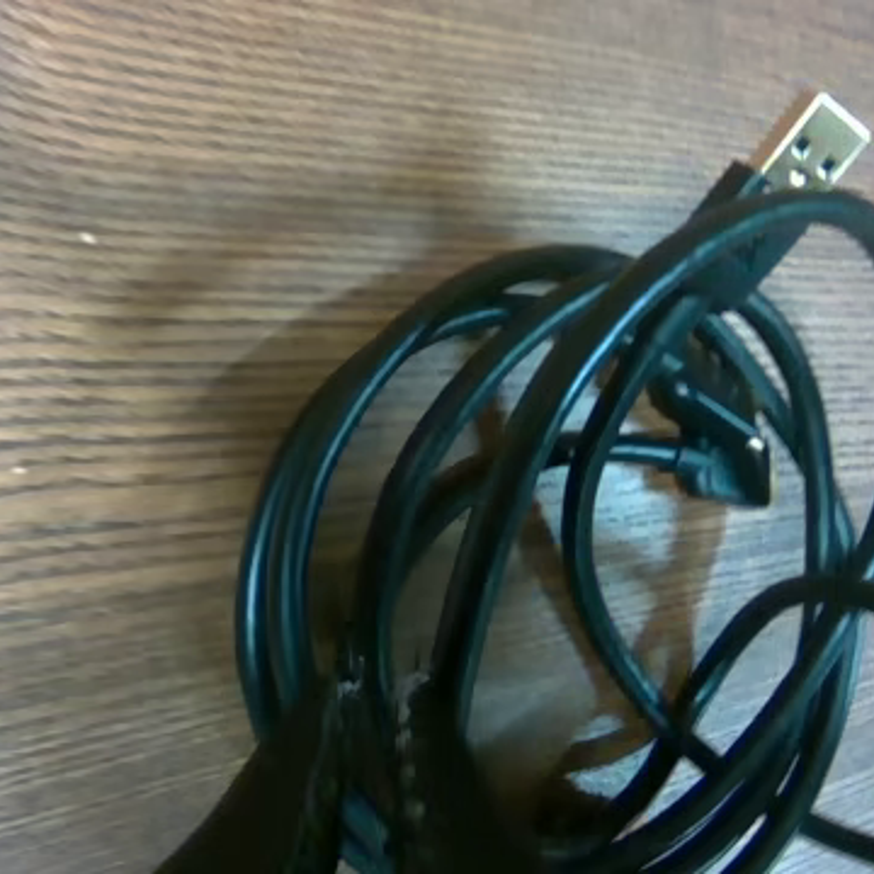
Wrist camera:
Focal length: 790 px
how far to strafe and how far to raise or lower to aim at the silver USB plug at 814,146
Give it in m.
right by 0.07m, then up by 0.06m

How far are the tips of the gripper jaws from the coil at 620,535? Give it in m.
0.08m

Distance from the jaw tips to the silver USB plug at 814,146 along the approach axis? Give it in m.
0.06m

